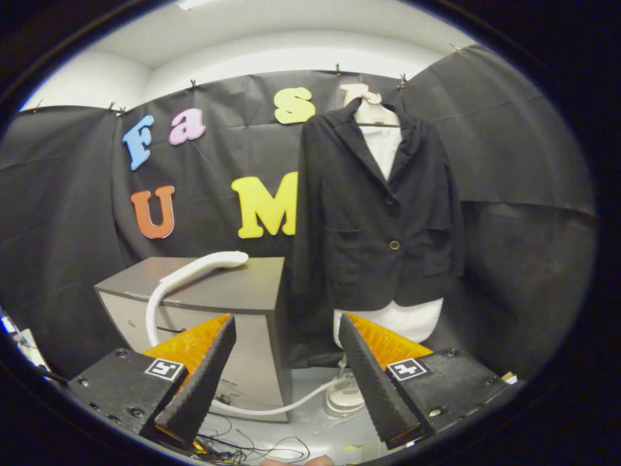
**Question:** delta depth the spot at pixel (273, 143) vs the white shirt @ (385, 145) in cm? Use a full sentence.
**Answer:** Along the depth axis, the spot at pixel (273, 143) lies beyond the white shirt @ (385, 145) by 36.7 cm.

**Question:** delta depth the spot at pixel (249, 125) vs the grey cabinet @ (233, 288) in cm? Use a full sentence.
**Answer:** Along the depth axis, the spot at pixel (249, 125) lies beyond the grey cabinet @ (233, 288) by 39.9 cm.

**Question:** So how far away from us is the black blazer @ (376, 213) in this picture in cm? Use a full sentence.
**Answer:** Relative to the camera, the black blazer @ (376, 213) sits at a depth of 49.9 cm.

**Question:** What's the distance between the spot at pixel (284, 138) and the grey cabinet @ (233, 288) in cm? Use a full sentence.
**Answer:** The straight-line distance between the spot at pixel (284, 138) and the grey cabinet @ (233, 288) is 76.1 cm.

